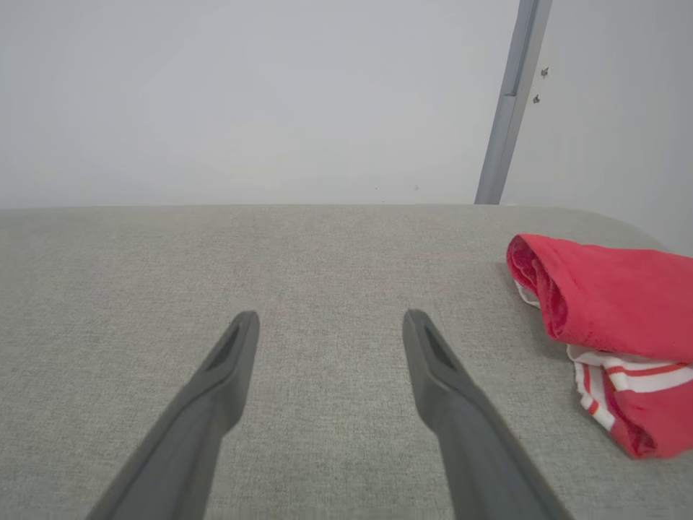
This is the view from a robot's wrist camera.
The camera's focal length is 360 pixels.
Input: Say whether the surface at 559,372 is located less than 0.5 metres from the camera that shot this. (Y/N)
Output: Y
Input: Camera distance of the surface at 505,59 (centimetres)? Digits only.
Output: 51.0
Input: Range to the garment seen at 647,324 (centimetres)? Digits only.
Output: 20.5
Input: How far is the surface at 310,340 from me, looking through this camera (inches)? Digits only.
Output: 8.9
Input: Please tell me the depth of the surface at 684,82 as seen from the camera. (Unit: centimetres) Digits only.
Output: 60.0
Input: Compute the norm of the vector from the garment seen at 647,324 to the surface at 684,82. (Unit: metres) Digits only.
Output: 0.650
